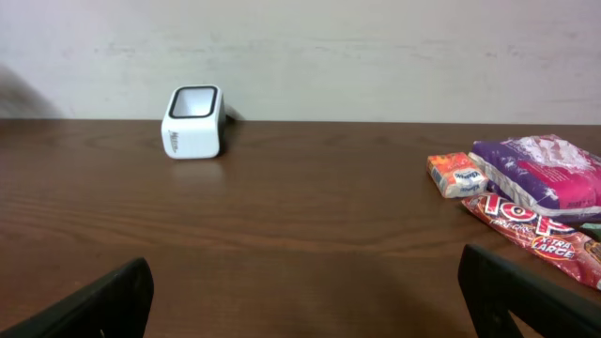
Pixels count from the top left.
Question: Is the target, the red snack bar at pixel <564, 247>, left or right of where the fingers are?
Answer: right

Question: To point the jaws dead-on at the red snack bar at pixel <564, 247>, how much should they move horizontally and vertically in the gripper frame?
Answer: right 26.0 centimetres, down 12.2 centimetres

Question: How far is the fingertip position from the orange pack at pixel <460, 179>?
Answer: about 35.1 centimetres

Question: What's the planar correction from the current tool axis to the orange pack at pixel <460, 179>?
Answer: right 20.2 centimetres, down 10.0 centimetres

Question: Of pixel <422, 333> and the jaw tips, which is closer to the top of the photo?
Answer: the jaw tips

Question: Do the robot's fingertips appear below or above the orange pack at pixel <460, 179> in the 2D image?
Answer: below

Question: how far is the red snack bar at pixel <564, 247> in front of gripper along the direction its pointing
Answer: about 16.6 centimetres

